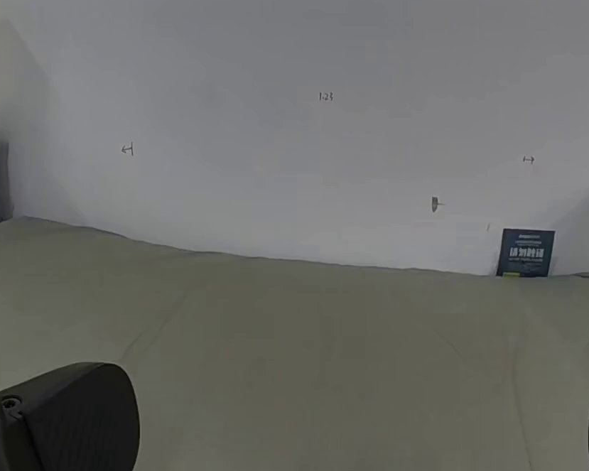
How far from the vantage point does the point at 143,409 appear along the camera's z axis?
54.6 cm

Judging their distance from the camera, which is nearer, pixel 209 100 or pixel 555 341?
pixel 555 341

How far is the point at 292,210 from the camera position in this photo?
1.204 meters

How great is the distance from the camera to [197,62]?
1.135 meters

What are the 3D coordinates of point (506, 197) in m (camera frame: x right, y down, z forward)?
(0.621, -0.102, 1.068)

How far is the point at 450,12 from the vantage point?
94.8cm

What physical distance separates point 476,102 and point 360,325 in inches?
27.61

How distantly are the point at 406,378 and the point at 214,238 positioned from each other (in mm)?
810

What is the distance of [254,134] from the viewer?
116.2 cm

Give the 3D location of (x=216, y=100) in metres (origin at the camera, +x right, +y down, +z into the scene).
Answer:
(-0.243, -0.395, 1.156)

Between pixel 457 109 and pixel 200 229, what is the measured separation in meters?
0.863

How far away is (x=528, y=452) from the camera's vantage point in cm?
44.7

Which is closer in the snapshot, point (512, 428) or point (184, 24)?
point (512, 428)

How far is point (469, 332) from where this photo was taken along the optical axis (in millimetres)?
762

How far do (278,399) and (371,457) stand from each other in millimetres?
170

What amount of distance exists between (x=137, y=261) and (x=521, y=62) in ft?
3.969

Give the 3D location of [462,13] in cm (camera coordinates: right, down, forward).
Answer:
(46.0, -62.1, 94.1)

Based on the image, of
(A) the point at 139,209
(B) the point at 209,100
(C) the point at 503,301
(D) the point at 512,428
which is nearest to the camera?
(D) the point at 512,428

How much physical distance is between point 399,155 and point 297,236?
0.389 m

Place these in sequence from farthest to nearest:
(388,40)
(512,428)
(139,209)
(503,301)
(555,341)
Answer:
(139,209)
(388,40)
(503,301)
(555,341)
(512,428)

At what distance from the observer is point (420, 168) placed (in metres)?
1.096

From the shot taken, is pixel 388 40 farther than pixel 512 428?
Yes

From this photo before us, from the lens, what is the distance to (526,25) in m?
0.908
